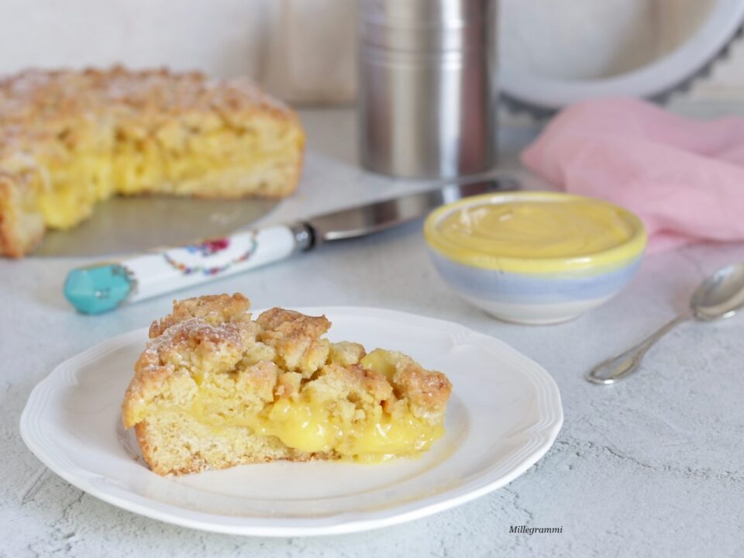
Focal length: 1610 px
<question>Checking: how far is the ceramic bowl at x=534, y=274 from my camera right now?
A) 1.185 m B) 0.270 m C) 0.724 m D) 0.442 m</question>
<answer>C)</answer>
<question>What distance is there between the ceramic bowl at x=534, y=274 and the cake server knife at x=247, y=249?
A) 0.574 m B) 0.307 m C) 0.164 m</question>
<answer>C)</answer>
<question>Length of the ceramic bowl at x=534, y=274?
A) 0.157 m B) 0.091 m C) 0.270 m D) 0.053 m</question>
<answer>B)</answer>
